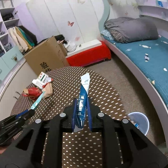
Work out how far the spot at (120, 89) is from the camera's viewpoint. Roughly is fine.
Its depth is about 98 centimetres.
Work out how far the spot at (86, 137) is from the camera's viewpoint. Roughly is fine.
Its depth is about 15 centimetres.
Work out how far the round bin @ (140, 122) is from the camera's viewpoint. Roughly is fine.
Its depth is about 52 centimetres.
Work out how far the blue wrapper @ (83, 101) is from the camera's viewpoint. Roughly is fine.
Its depth is about 12 centimetres.
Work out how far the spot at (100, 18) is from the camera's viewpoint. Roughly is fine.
Its depth is about 112 centimetres.
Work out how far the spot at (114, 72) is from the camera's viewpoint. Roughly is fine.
Its depth is about 121 centimetres.
